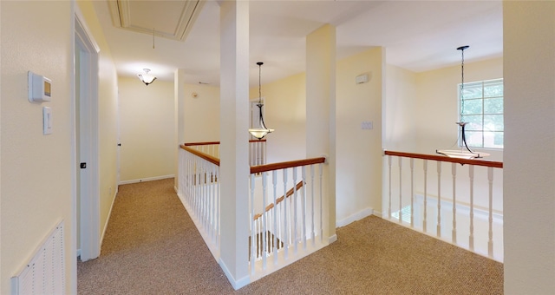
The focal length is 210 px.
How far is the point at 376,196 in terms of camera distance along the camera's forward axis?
303 centimetres

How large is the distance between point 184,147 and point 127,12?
6.68ft

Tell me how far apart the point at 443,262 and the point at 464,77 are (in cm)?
341

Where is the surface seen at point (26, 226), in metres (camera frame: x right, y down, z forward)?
(-0.89, 0.28, 0.76)

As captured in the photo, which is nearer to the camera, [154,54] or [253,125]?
[154,54]

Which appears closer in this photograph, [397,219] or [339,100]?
[397,219]

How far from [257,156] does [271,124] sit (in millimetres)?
929

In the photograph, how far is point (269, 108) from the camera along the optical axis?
5.50m

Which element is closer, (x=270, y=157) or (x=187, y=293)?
(x=187, y=293)

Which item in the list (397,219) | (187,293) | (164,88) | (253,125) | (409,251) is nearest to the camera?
(187,293)

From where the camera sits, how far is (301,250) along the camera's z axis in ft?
6.93

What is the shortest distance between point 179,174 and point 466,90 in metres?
5.37

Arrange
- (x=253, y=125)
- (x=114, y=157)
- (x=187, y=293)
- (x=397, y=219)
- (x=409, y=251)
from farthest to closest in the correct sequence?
(x=253, y=125) > (x=114, y=157) > (x=397, y=219) > (x=409, y=251) > (x=187, y=293)

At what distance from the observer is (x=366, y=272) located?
175 centimetres

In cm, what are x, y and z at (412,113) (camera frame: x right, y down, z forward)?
(266, -68, 421)

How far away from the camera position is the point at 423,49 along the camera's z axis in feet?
9.95

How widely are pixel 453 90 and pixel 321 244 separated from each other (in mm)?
3789

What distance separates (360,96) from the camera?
326cm

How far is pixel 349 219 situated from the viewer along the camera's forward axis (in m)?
2.97

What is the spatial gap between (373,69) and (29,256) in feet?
11.6

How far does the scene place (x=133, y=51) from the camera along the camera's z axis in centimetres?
304

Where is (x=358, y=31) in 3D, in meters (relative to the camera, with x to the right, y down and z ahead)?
(0.95, -1.36, 2.51)

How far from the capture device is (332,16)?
2.14 meters
